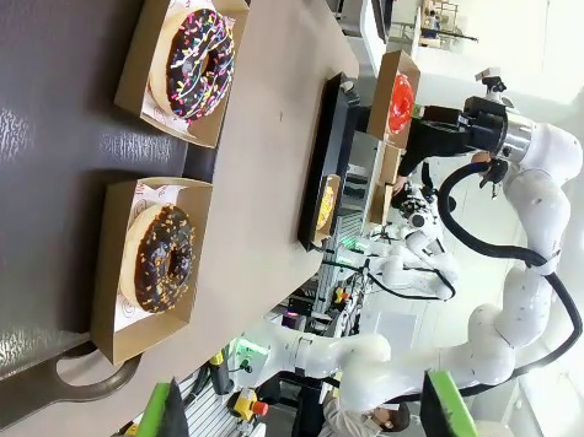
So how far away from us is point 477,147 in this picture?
731 mm
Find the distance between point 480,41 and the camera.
3987 mm
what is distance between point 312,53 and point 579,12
4023 mm
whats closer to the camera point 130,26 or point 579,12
Point 130,26
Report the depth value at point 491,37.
3920 mm
